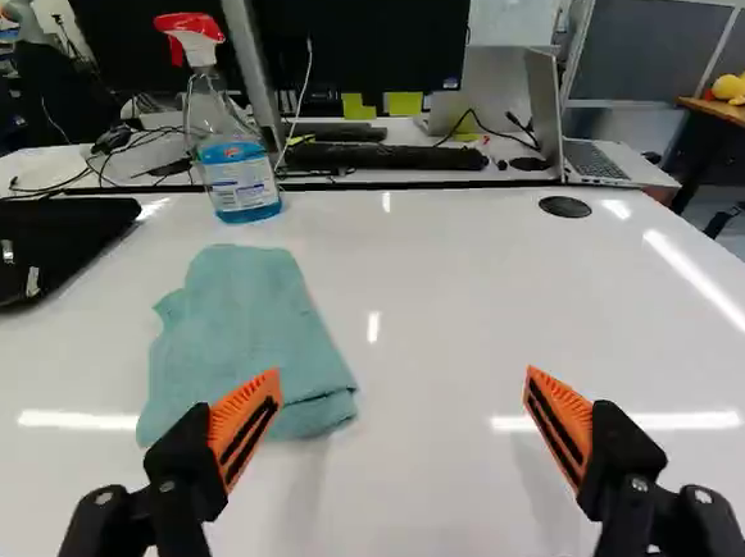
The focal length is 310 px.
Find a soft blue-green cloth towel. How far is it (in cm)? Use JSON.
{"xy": [242, 318], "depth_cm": 31.0}
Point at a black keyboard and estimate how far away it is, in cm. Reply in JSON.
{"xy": [308, 156], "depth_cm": 66.8}
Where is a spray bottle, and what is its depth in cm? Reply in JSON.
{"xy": [226, 147], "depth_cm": 40.0}
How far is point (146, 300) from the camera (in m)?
0.336
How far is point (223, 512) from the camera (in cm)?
18.6
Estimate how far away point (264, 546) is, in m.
0.175
